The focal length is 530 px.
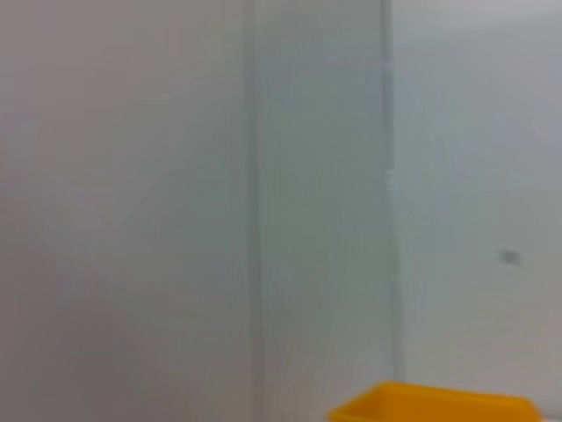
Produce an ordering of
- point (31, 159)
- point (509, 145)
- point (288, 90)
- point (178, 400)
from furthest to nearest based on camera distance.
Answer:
point (509, 145), point (288, 90), point (178, 400), point (31, 159)

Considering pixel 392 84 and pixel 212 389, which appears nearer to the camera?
pixel 212 389

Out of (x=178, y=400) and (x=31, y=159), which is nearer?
(x=31, y=159)

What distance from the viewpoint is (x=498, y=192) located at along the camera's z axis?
910 millimetres

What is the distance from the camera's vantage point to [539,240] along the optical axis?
2.881ft

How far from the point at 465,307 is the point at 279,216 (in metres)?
0.430

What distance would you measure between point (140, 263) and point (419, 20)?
0.710m

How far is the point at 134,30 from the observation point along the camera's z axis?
1.855 ft

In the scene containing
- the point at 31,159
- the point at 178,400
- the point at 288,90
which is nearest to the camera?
the point at 31,159

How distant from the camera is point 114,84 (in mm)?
541

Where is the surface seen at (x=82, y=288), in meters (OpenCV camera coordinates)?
(-0.177, 0.069, 0.495)

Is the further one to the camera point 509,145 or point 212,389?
point 509,145

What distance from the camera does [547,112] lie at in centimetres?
86.7

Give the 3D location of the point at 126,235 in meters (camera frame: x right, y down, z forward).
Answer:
(-0.148, 0.022, 0.534)

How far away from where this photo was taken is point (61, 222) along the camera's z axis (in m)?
0.484

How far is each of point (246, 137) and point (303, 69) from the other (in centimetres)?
17.6

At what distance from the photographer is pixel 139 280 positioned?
0.542 metres

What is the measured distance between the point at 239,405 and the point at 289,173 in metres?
0.310

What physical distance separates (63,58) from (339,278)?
50.7 cm

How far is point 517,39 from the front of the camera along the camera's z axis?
0.888 meters

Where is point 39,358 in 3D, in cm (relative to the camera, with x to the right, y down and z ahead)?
(-20.2, 12.4, 46.3)

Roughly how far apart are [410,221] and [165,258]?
56.7cm

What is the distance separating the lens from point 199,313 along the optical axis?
601mm
